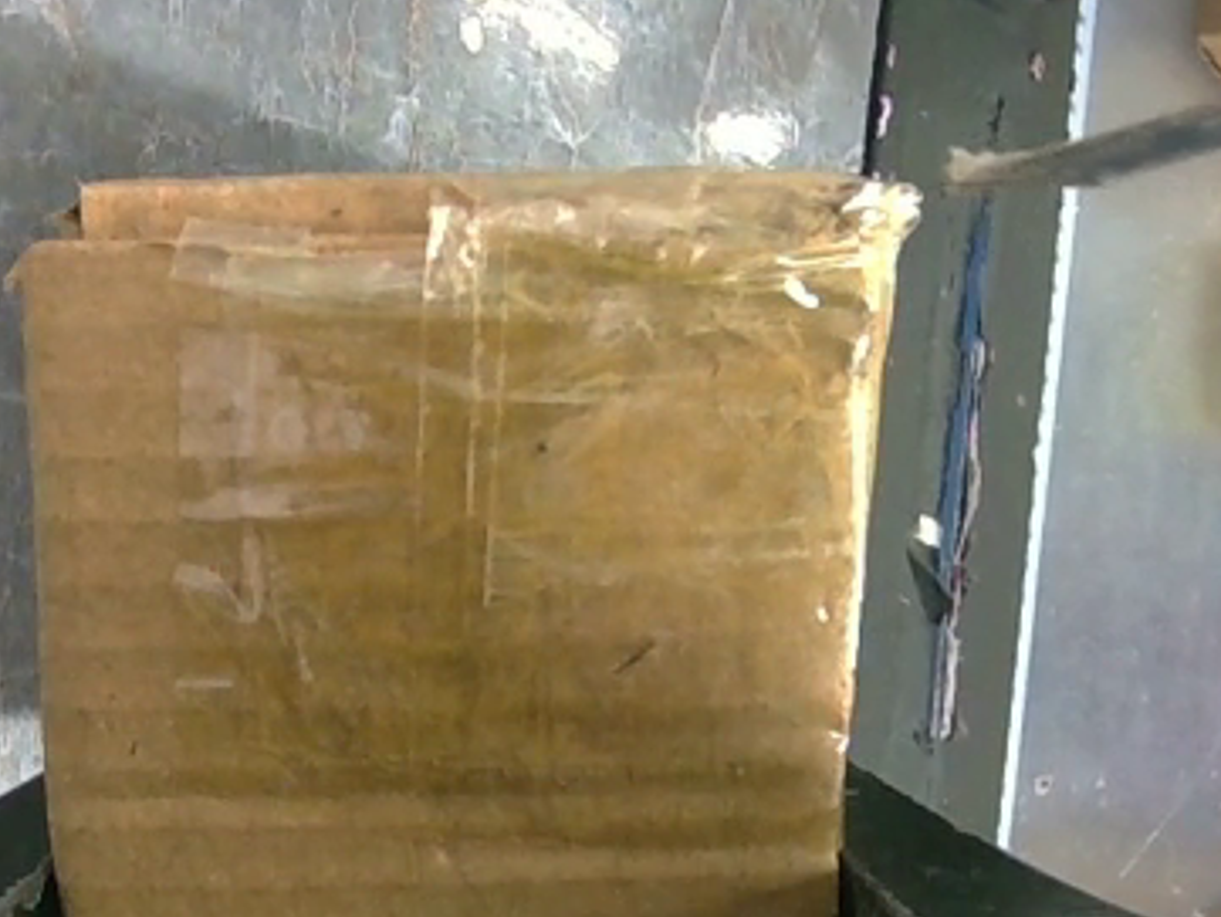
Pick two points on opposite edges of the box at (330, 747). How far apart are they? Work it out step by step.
Actual size ≈ 5.0 cm
Endpoints: (49, 747), (843, 747)
Size in pixels = 843 - 49 = 794 px
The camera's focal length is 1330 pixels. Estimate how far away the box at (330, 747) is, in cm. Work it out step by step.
Distance = focal length × actual size / size in pixels = 1330 × 5.0 / 794 = 8.4 cm
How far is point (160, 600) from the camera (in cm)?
8.1
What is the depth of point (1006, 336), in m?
0.437
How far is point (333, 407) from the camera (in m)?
0.080
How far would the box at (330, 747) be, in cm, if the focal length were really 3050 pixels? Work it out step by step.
Distance = focal length × actual size / size in pixels = 3050 × 5.0 / 794 = 19.2 cm
